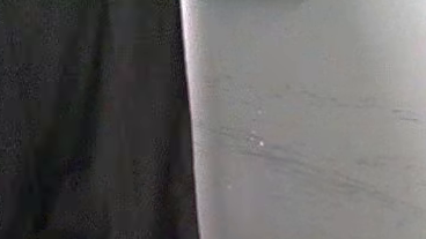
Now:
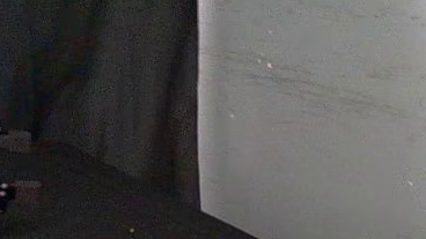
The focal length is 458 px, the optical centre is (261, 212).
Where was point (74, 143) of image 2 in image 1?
[79, 227]
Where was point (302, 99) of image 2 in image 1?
[295, 178]
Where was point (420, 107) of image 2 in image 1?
[408, 195]
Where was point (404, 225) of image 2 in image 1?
out of view
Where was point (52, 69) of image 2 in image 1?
[53, 164]
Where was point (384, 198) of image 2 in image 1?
out of view
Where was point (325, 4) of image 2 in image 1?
[311, 91]
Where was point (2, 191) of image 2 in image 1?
out of view
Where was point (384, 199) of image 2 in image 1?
out of view
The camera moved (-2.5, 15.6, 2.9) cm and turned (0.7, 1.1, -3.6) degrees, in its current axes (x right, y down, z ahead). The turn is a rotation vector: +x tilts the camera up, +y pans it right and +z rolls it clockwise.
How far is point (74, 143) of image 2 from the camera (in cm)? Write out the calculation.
Same point in image 1: (79, 227)
Lens distortion: small
Corrected for the turn = (79, 227) rotated by (-0.7, -1.1, 3.6) degrees = (68, 221)
Parallax in y = 221 - 143 = 78 px
Pixels from centre = 221 - 212 = 9 px
Depth = (focal length · move down - pixels from centre · move ahead) / parallax = (458 · 15.6 - 9 · 2.9) / 78 = (7144.8 - 26.1) / 78 = 7118.7 / 78 = 91.3 cm
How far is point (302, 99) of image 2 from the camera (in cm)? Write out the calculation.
Same point in image 1: (295, 178)
Lens distortion: small
Corrected for the turn = (295, 178) rotated by (-0.7, -1.1, 3.6) degrees = (288, 186)
Parallax in y = 186 - 99 = 87 px
Pixels from centre = 186 - 212 = -26 px
Depth = (focal length · move down - pixels from centre · move ahead) / parallax = (458 · 15.6 - (-26) · 2.9) / 87 = (7144.8 - (-75.4)) / 87 = 7220.2 / 87 = 83.0 cm
